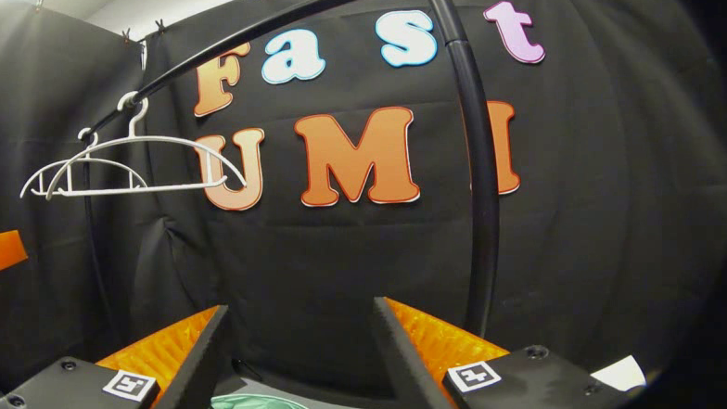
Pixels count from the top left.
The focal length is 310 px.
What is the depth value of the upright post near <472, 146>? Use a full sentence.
Seen from the camera, the upright post near <472, 146> lies at a depth of 183 mm.
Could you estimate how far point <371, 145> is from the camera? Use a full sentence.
In camera coordinates, point <371, 145> has a depth of 916 mm.
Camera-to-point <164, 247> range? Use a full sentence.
Along the camera's viewing axis, point <164, 247> is 1168 mm out.
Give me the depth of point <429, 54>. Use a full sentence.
The estimated depth of point <429, 54> from the camera is 838 mm.
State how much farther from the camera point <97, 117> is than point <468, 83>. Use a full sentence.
The difference in camera distance, point <97, 117> minus point <468, 83>, is 652 mm.
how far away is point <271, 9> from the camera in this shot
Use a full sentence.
In this image, the depth of point <271, 9> is roughly 943 mm.
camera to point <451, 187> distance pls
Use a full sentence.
Point <451, 187> is at a depth of 878 mm.
